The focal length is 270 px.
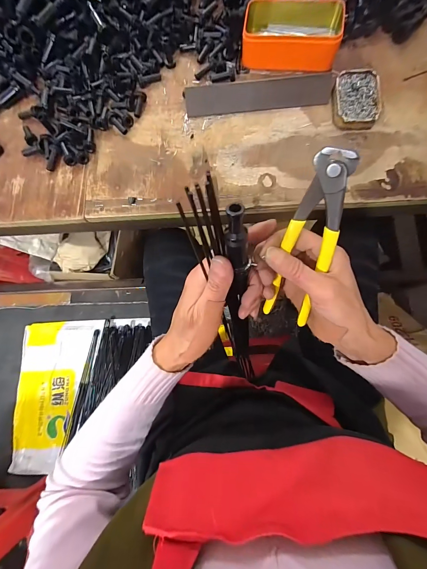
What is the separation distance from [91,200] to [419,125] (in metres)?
0.496

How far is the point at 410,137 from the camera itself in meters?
0.390

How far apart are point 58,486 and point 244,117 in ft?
1.809

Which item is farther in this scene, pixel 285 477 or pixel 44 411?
pixel 44 411

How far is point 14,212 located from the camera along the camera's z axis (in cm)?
41.8

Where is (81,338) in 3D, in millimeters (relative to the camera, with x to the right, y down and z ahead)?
(-538, 221, 1099)

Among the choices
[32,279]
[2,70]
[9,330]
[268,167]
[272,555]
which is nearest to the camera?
[272,555]

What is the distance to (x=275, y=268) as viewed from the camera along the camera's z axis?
24.3 cm

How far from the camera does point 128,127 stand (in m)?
0.431

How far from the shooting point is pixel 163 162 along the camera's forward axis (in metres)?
0.417

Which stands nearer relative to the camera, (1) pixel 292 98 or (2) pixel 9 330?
(1) pixel 292 98

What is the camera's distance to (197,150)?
0.417 meters

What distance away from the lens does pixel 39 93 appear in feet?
1.447

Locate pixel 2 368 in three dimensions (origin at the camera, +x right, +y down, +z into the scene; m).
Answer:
(-0.864, 0.345, 1.106)

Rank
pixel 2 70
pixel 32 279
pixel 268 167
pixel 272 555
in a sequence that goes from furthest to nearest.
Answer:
pixel 32 279, pixel 2 70, pixel 268 167, pixel 272 555

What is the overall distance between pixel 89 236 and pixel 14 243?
220 millimetres

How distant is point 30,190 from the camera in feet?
1.389

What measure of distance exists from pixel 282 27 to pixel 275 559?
65.1 cm

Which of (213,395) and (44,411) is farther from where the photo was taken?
(44,411)

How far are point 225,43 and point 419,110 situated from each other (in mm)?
315

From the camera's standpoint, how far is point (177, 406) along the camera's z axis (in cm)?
43.6

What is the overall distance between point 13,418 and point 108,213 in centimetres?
107.7

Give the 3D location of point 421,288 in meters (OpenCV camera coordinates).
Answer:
(0.696, 0.013, 0.904)
